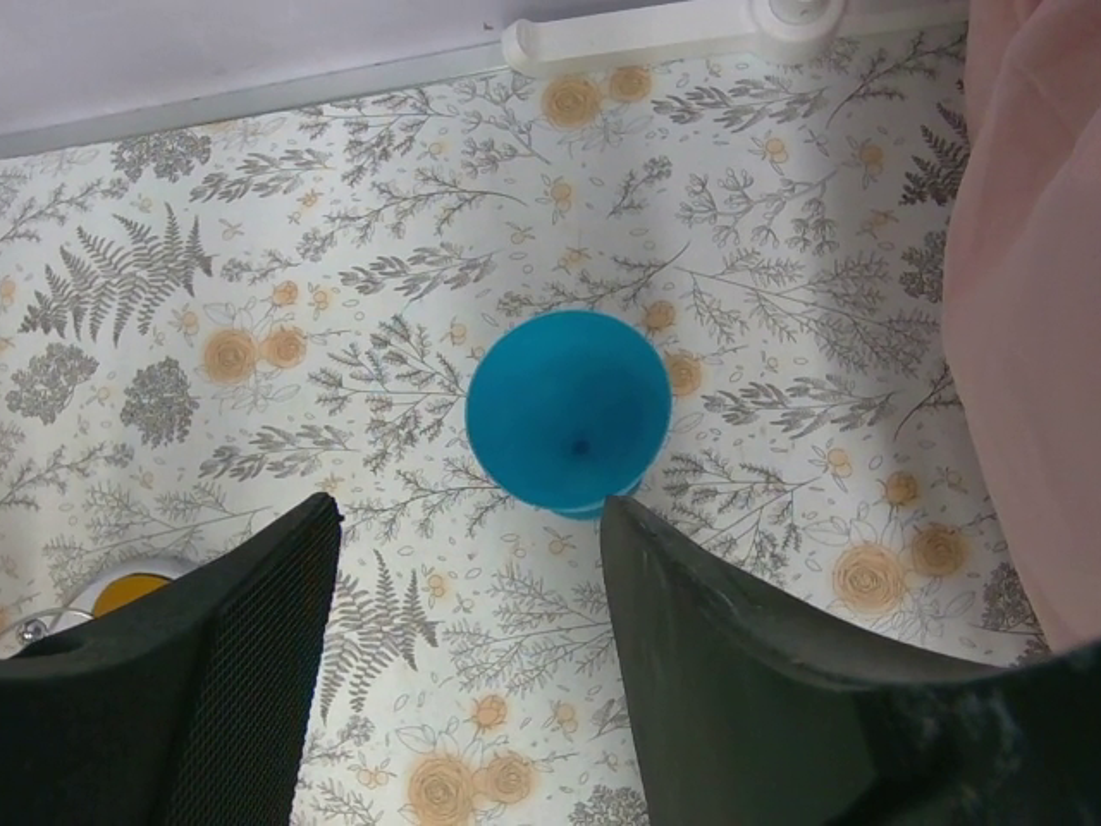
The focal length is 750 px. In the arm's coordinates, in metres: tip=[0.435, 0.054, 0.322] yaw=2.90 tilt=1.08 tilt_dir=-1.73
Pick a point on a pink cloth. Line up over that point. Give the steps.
Pink cloth: pixel (1070, 240)
Going straight down, the gripper lands at: (561, 550)
Error right in the picture ≈ 0.160 m
Error up in the picture ≈ 0.079 m
Picture right, in the arm's axes = (cos(yaw), sin(yaw)) = (cos(2.90), sin(2.90)) = (-0.971, 0.239)
Picture up, in the arm's axes = (-sin(yaw), cos(yaw)) = (-0.239, -0.971)
Move = error right × picture right + error up × picture up = 0.160 × (-0.971, 0.239) + 0.079 × (-0.239, -0.971) = (-0.174, -0.038) m
New position = tip + move = (0.435, 0.054) + (-0.174, -0.038) = (0.261, 0.016) m
Distance to move = √((-0.174)² + (-0.038)²) = 0.178 m
Lined up before the move (within 0.02 m)? 0.178 ≥ 0.02, so no
